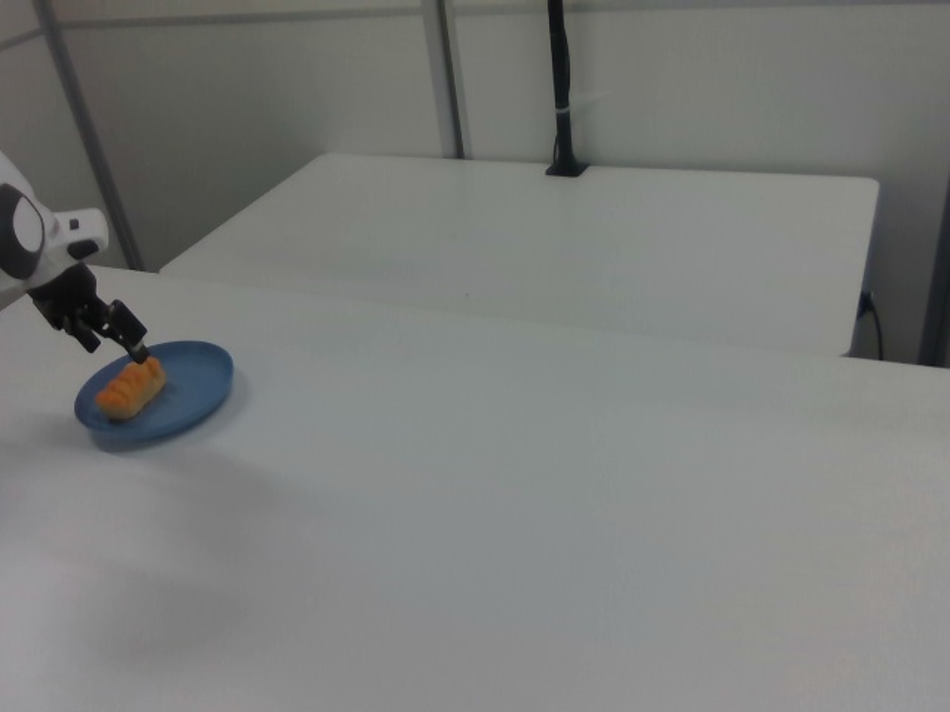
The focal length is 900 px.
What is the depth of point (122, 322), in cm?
112.7
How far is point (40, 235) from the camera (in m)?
0.98
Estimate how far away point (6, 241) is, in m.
0.93
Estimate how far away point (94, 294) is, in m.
1.12
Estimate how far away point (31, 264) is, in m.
0.96
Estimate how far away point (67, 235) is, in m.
1.06
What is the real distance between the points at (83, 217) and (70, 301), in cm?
10.4
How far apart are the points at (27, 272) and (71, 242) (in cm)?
10.1
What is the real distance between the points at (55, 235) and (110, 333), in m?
0.15
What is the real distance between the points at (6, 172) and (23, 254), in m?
0.11
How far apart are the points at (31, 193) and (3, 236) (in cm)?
11.9
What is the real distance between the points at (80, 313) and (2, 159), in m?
0.22
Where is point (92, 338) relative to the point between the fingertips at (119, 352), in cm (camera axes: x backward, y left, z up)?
-1.1, 4.1, 1.8
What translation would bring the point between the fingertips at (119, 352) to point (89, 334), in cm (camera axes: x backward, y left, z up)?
-0.6, 4.3, 2.4
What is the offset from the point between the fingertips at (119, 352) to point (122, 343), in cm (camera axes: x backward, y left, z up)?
6.2, -2.8, 1.1
